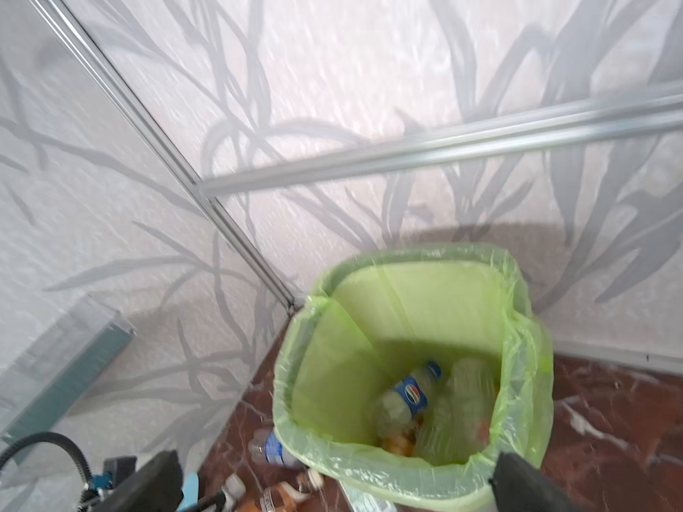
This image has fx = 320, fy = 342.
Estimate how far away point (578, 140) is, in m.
0.320
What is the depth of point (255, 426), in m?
0.727
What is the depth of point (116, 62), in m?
0.569
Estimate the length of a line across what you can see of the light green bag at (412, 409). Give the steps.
Physical size ≈ 26.3 cm
Edge pixels: (411, 248), (414, 506)
Size in pixels = sqrt((414 - 411)^2 + (506 - 248)^2) = 258 px
